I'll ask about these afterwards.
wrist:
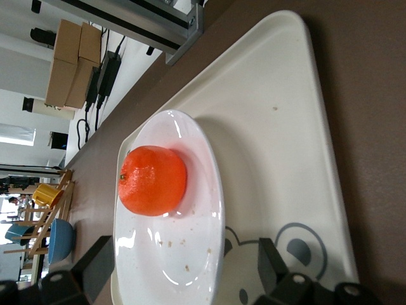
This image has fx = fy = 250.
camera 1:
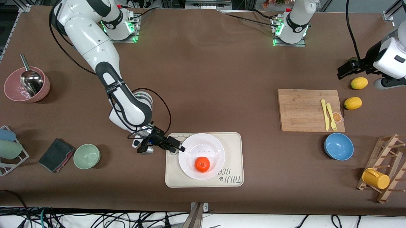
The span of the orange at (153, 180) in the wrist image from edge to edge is 0.066m.
